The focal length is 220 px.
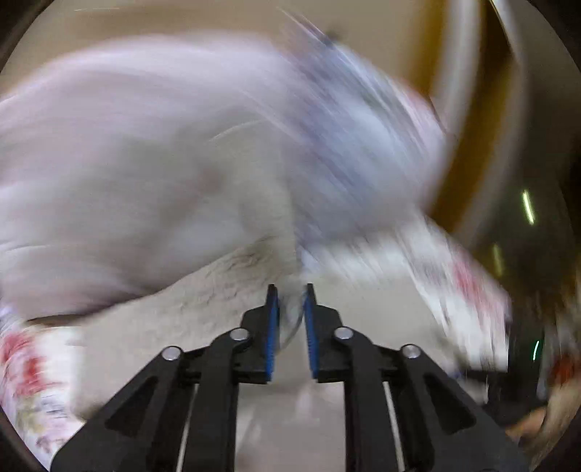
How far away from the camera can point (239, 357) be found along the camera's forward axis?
0.228ft

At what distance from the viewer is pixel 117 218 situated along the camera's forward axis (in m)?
0.181
